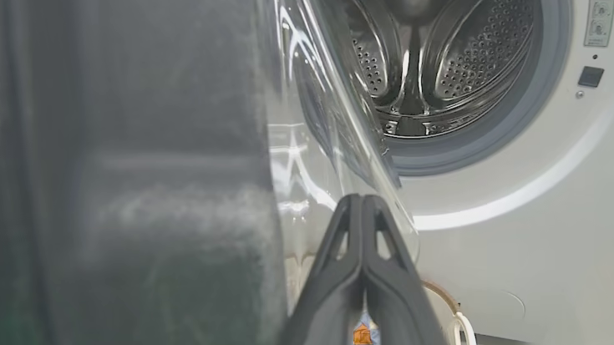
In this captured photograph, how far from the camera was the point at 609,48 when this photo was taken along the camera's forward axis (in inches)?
15.27

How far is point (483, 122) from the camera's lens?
0.481 meters

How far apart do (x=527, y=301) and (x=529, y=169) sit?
218 millimetres

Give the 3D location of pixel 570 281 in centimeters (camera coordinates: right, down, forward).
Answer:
(35.7, 15.0, 55.1)

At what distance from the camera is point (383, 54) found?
74.4 centimetres

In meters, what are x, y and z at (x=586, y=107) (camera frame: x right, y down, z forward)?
(0.309, -0.071, 0.429)

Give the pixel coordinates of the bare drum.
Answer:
(437,39)

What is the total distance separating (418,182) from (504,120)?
13.6cm

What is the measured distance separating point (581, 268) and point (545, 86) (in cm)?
26.6

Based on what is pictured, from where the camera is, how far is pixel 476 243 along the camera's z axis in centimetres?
55.0

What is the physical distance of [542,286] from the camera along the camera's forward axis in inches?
22.33

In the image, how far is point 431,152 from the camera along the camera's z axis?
0.520 metres

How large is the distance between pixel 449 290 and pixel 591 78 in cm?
35.0

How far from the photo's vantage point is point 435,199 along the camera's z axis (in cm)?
54.8

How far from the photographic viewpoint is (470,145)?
19.40 inches
